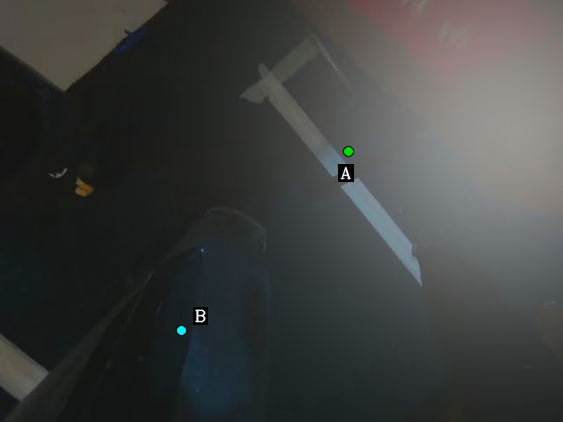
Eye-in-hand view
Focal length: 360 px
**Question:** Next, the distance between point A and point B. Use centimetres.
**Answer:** Best guess: 58.3 centimetres.

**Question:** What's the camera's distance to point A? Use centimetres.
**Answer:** Depth: 64.0 centimetres.

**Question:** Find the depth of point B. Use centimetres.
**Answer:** I'd estimate 9.1 centimetres.

